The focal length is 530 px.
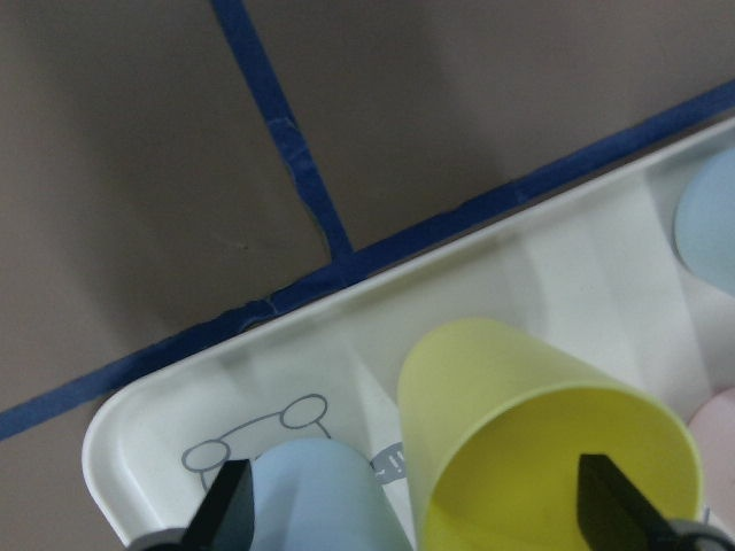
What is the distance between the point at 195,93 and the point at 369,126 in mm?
60

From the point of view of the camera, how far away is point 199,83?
0.588ft

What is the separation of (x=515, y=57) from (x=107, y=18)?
5.46 inches

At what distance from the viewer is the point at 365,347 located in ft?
0.679

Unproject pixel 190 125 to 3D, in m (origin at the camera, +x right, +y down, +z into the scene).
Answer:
(-0.062, -0.052, 0.182)

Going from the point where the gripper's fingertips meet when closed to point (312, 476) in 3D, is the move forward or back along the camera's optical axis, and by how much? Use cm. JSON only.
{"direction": "forward", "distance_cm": 2.1}

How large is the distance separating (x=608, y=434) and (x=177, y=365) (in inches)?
5.82

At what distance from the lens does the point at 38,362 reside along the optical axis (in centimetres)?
19.2

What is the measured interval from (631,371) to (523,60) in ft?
0.434

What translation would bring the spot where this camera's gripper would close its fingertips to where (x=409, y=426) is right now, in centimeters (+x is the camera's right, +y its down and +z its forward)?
(0.0, -0.9, 1.4)

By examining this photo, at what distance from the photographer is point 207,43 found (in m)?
0.177

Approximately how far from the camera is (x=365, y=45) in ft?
0.604

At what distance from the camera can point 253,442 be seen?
20.9 centimetres

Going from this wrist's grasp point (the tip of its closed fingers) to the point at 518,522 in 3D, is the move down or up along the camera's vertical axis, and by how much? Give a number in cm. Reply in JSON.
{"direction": "down", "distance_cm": 2.3}

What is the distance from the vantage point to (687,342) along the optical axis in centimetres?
22.1

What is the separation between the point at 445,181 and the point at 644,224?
81 millimetres

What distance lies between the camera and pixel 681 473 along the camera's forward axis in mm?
146

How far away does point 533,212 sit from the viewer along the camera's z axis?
7.72 inches

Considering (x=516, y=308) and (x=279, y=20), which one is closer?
(x=279, y=20)

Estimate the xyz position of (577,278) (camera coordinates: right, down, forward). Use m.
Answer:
(0.081, 0.000, 0.209)

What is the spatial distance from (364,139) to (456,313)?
0.247ft

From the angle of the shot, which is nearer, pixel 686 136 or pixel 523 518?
pixel 523 518

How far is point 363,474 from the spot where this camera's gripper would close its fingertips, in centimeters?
4.1

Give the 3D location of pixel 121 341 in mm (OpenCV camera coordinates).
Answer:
(-91, 23, 195)

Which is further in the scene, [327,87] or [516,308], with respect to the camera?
[516,308]
